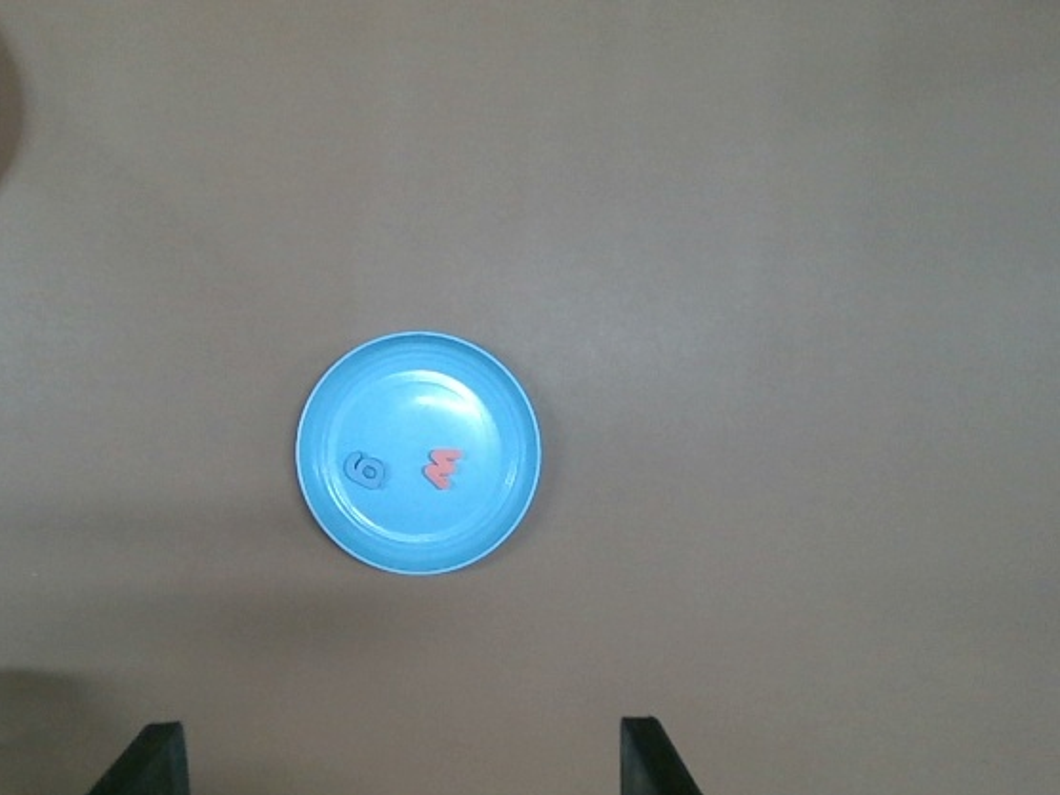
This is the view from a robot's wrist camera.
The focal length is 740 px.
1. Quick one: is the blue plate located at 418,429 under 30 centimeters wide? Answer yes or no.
Yes
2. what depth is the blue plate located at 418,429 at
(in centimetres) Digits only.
61.1
